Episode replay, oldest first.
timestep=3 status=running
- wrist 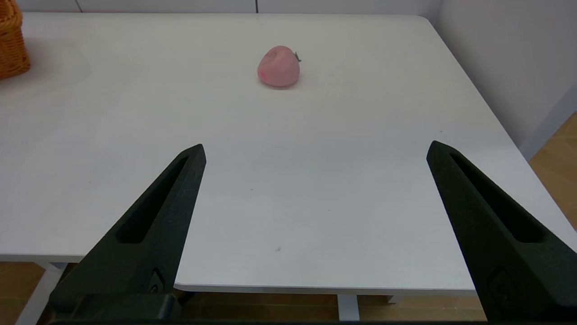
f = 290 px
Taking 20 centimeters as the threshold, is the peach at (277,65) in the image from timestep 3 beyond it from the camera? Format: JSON {"value": true}
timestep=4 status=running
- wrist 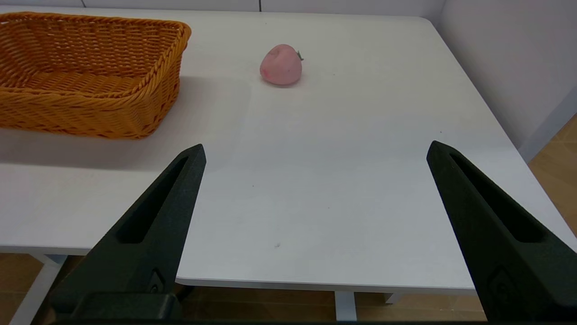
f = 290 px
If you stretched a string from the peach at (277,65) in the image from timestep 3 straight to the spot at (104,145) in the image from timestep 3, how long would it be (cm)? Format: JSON {"value_cm": 24.4}
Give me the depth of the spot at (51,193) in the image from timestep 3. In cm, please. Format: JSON {"value_cm": 28.3}
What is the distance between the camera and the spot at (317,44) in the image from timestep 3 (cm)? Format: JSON {"value_cm": 50.0}
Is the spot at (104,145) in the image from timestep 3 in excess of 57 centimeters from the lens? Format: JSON {"value": false}
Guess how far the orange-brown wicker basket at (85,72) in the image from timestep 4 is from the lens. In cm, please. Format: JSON {"value_cm": 43.0}
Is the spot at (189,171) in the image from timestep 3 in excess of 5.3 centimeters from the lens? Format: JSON {"value": true}
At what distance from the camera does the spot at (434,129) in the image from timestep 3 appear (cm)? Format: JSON {"value_cm": 36.2}
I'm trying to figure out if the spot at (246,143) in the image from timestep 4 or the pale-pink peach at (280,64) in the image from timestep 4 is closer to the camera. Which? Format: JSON {"value": "spot at (246,143) in the image from timestep 4"}
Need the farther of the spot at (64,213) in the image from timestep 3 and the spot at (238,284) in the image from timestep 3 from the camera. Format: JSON {"value": "spot at (64,213) in the image from timestep 3"}
